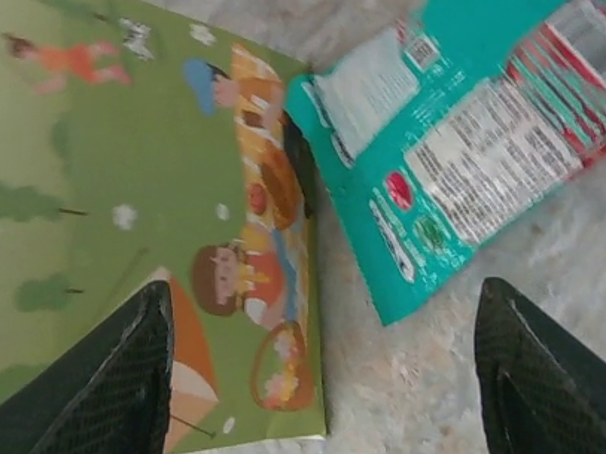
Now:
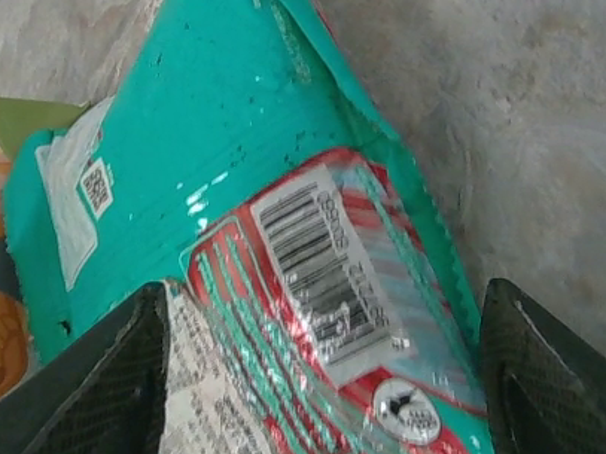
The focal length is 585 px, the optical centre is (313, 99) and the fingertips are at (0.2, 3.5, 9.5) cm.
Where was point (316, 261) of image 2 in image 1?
[591, 36]
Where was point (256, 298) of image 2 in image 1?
[557, 65]
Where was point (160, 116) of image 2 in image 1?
[474, 4]
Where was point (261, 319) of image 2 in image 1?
[561, 75]
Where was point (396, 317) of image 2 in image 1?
out of view
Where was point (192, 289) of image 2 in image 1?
[509, 78]
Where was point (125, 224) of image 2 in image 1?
[451, 62]
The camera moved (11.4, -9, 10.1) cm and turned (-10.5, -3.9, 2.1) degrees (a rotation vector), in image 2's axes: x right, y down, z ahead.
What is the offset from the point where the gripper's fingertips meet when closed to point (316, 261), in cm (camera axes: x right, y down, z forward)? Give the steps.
Match in image 1: (591, 36)
Lens distortion: small
With the camera's turn undone = (591, 36) rotated by (10.5, 3.9, -2.1) degrees = (649, -92)
Shift in y = -92 − 261 = -353 px
Pixels from centre = -92 − 99 = -191 px
Depth = (focal length × move down − pixels from centre × move ahead) / shift = (585 × (-9) − (-191) × 10.1) / (-353) = (-5265 − (-1929.1)) / (-353) = -3335.9 / (-353) = 9.5 cm
Right of the camera = (x − centre x) × depth / focal length = (316 − 313) × 9.5 / 585 = 0.0 cm
Down from the camera = (y − centre y) × depth / focal length = (261 − 99) × 9.5 / 585 = 2.6 cm
Offset = (right, down, depth) − fingertips = (0.0, 2.6, 9.5) − (0.2, 3.5, 9.5) = (-0.2, -0.9, 0.0) cm
Between the fingers? yes
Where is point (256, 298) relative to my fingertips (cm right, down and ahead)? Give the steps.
Match in image 1: (557, 65)
Lens distortion: small
With the camera's turn undone = (557, 65) rotated by (10.5, 3.9, -2.1) degrees = (610, -58)
Shift in y = -58 − 298 = -356 px
Pixels from centre = -58 − 99 = -157 px
Depth = (focal length × move down − pixels from centre × move ahead) / shift = (585 × (-9) − (-157) × 10.1) / (-356) = (-5265 − (-1585.7)) / (-356) = -3679.3 / (-356) = 10.3 cm
Right of the camera = (x − centre x) × depth / focal length = (256 − 313) × 10.3 / 585 = -1.0 cm
Down from the camera = (y − centre y) × depth / focal length = (298 − 99) × 10.3 / 585 = 3.5 cm
Offset = (right, down, depth) − fingertips = (-1.0, 3.5, 10.3) − (0.2, 3.5, 9.5) = (-1.2, 0.0, 0.8) cm
Between the fingers? maybe
